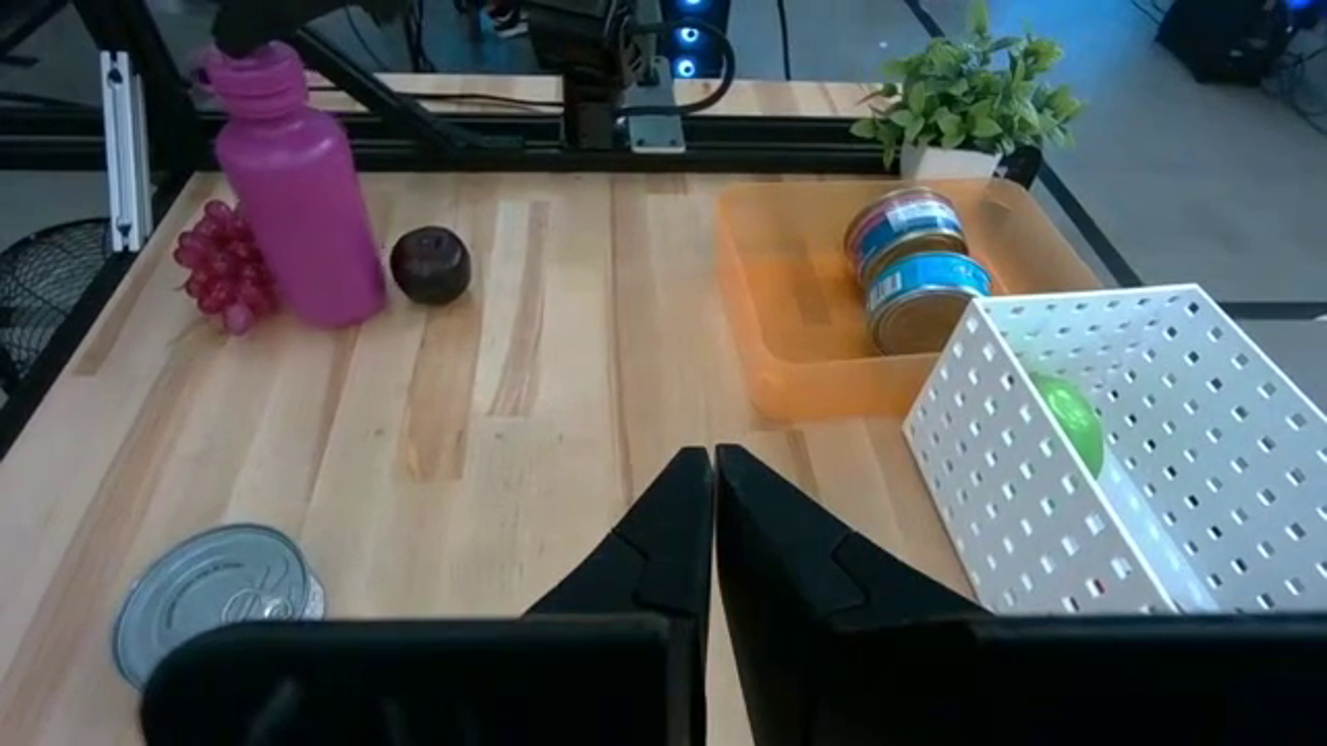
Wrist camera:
The span of the bottle along its longest direction is 18.2 cm.
The bottle measures 7.5 cm across.
The orange tray sits 41.0 cm from the camera.
Seen from the camera, the bottle lies at a depth of 39.7 cm.
